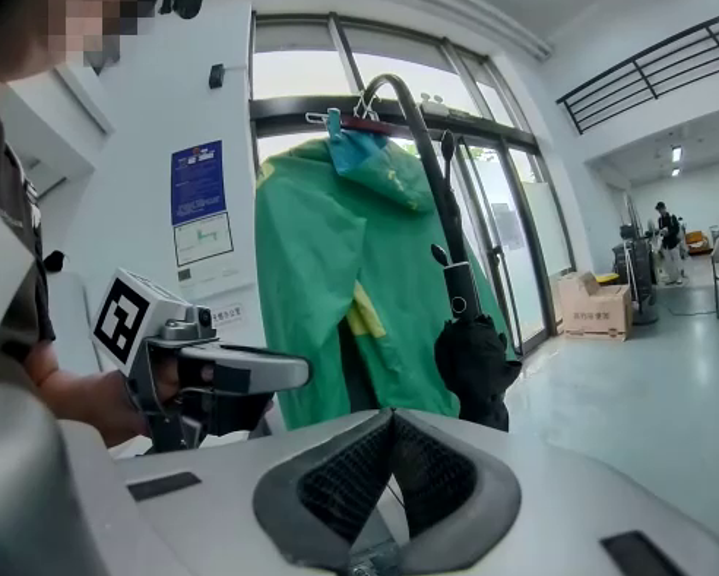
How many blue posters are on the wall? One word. One
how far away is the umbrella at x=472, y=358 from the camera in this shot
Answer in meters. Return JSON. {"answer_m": 0.22}
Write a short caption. A green raincoat hangs near glass doors in a bright white room, seen from behind a gripper.
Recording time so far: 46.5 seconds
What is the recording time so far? 46.5 seconds
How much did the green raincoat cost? The photo can't show what the raincoat cost.
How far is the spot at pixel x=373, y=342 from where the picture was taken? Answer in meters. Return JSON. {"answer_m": 0.32}
